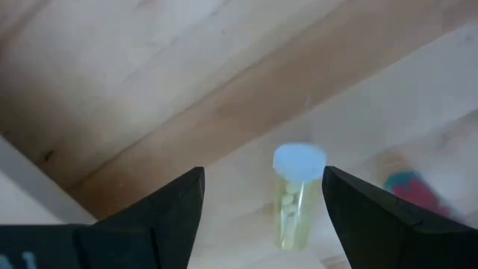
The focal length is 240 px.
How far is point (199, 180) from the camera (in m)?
0.10
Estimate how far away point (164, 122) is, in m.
0.14
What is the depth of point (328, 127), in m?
0.14
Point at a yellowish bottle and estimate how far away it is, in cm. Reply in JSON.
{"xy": [299, 158], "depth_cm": 13.4}
